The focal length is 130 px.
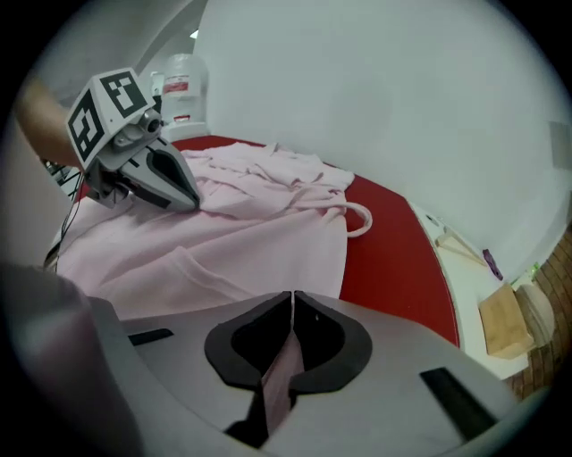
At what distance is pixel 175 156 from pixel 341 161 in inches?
22.36

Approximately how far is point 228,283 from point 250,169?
0.261 m

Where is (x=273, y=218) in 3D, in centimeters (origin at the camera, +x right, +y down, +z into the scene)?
(-2.4, -1.2, 17.7)

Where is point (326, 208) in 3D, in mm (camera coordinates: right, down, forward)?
(50, -27, 189)

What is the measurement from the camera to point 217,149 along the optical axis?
38.9cm

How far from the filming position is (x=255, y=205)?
0.184m

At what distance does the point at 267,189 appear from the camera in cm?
23.9

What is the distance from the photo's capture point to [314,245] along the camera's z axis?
5.82 inches

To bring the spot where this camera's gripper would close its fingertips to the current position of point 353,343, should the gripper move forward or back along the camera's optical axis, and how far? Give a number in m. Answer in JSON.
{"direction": "back", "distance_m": 0.061}

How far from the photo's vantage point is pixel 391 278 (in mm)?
148

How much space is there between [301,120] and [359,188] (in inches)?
16.12

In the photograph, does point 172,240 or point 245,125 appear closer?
point 172,240

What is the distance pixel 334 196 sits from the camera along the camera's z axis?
0.250m

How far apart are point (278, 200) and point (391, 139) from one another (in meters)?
0.525

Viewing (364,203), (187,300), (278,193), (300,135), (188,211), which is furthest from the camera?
(300,135)

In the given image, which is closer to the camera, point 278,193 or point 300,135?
point 278,193

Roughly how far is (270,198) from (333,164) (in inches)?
18.12

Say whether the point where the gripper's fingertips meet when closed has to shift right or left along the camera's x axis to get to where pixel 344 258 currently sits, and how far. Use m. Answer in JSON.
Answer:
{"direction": "right", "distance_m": 0.065}

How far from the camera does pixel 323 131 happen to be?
0.493 m

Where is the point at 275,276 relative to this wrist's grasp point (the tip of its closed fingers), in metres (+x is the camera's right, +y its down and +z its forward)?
(-0.009, -0.005, 0.019)

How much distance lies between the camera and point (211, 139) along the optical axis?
606mm

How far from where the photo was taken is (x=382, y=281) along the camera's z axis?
0.143m

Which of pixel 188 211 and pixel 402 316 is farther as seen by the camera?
pixel 188 211

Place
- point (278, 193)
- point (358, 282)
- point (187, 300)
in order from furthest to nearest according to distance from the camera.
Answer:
point (278, 193), point (358, 282), point (187, 300)

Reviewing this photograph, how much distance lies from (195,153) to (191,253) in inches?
15.54

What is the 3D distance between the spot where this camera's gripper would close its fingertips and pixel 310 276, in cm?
3.4

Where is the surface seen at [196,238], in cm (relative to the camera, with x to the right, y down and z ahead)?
(-10.7, 1.3, 13.2)
